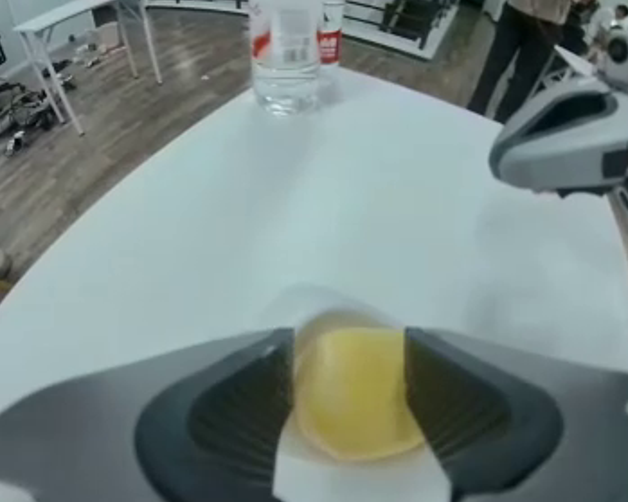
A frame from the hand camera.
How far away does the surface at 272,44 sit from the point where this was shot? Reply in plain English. The estimated depth of the surface at 272,44 from the camera is 233 millimetres.
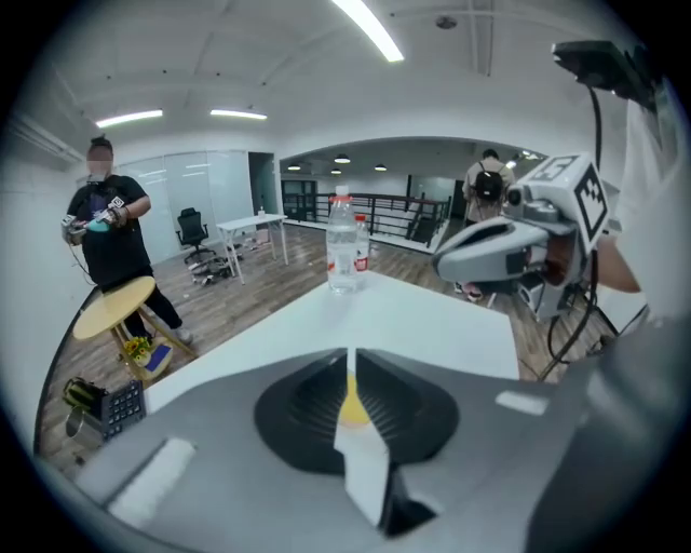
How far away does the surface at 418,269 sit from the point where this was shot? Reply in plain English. The estimated depth of the surface at 418,269 from the camera is 2343 millimetres.
